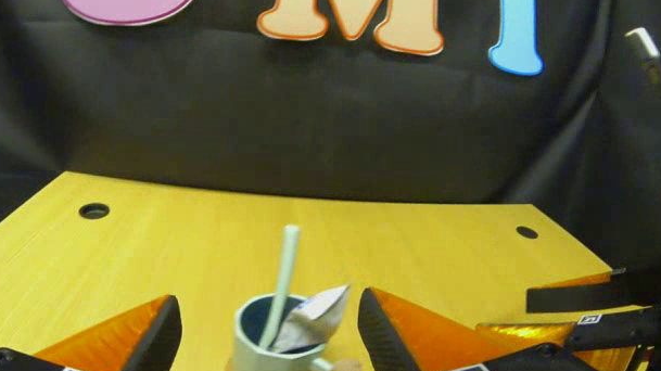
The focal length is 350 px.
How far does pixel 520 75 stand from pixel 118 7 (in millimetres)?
825

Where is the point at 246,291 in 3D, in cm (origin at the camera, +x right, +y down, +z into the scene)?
(-9.5, 14.6, 39.1)

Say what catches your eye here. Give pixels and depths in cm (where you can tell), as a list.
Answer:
- white toothpaste tube (317,311)
- yellow wooden desktop (186,263): 40.8 cm
- pale toothbrush (284,273)
- pale blue-green cup (265,369): 22.2 cm

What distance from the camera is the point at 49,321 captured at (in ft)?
0.80

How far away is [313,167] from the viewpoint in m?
0.67

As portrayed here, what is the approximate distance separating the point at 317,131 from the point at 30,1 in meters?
0.59

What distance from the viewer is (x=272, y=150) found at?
62.4 centimetres

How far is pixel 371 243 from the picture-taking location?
0.58 metres

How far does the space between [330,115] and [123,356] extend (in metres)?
0.58

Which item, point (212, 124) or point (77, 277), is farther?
point (212, 124)

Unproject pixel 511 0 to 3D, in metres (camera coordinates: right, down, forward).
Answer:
(0.422, -0.433, 0.585)

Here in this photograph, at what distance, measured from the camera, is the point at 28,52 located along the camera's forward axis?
376 millimetres

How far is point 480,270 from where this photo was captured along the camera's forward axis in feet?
1.83

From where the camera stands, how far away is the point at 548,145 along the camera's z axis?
2.686ft

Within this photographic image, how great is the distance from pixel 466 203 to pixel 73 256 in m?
0.82

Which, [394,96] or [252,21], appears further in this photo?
[394,96]

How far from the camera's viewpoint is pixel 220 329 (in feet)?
1.05

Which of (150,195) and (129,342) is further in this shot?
(150,195)
